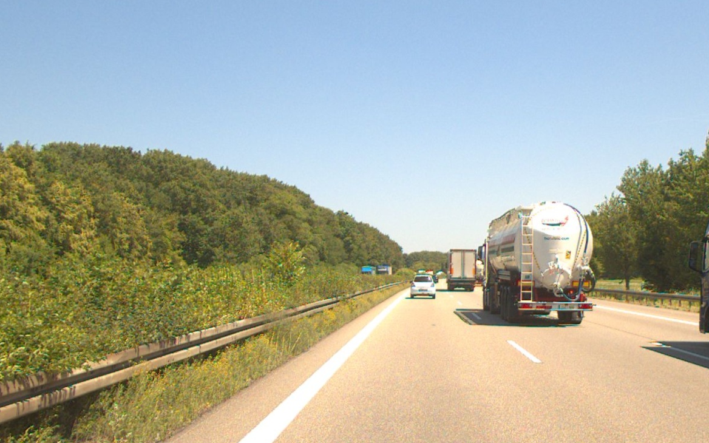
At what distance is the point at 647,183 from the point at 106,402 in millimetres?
72272

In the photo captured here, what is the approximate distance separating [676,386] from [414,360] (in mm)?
5442

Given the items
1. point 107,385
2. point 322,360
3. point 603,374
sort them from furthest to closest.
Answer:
point 322,360 → point 603,374 → point 107,385

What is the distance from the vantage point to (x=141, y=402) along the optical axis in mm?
9565

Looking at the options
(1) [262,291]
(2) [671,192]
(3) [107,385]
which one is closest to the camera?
(3) [107,385]

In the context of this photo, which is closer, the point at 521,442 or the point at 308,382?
the point at 521,442

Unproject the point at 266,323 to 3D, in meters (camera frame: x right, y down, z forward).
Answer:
(-1.68, 1.88, 19.08)

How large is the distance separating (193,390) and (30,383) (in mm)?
3718

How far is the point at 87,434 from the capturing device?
9144 mm

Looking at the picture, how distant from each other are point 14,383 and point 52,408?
1.24 metres

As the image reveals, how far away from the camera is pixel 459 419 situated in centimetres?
1028

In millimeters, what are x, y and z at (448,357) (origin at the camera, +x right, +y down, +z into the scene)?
(1757, 2426, 18220)

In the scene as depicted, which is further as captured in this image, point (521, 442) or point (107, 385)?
point (107, 385)

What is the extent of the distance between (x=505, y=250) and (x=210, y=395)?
78.1 feet

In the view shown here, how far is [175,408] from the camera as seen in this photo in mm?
10695

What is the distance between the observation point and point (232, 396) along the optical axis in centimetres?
1232

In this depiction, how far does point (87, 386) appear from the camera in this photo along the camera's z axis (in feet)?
29.2

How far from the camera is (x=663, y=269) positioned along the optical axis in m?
76.3

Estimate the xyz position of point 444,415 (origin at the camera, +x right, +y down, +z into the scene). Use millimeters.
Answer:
(970, 2010, 10561)

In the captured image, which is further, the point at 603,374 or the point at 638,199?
the point at 638,199

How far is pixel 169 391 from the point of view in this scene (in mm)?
11189

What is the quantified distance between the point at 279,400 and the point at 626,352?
975cm

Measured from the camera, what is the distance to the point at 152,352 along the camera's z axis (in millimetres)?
10976
